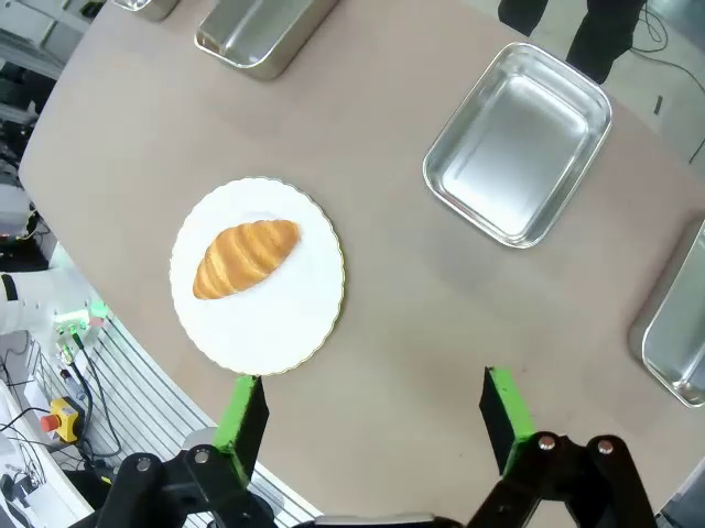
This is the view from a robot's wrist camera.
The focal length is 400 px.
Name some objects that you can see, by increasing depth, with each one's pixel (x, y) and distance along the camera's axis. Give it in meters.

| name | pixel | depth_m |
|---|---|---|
| silver metal tray | [668, 334] | 0.333 |
| silver metal tray | [523, 140] | 0.367 |
| croissant | [241, 256] | 0.411 |
| white plate | [274, 326] | 0.419 |
| silver metal tray | [259, 39] | 0.433 |

